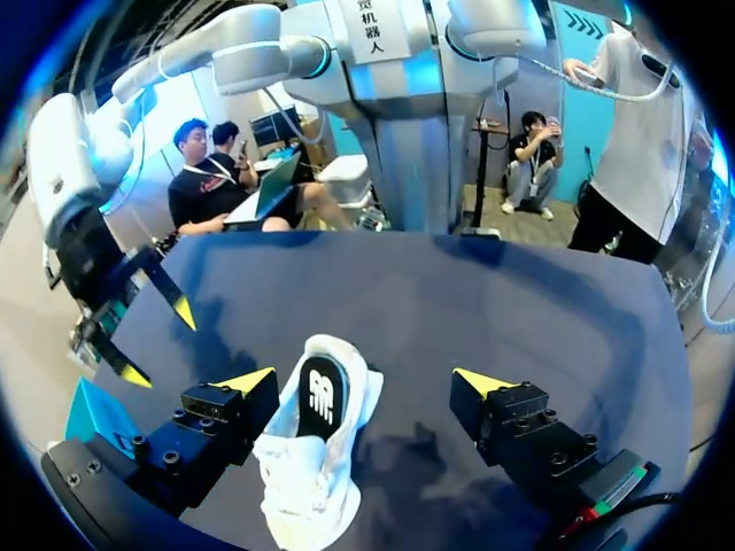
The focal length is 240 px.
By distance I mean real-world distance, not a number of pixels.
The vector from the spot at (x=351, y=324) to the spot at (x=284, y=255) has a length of 26.6 cm.
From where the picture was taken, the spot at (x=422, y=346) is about 34.2 cm away.
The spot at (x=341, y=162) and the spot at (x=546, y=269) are 172.8 cm apart.
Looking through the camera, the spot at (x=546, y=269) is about 38.1 cm away.
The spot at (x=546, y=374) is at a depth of 26.1 cm.
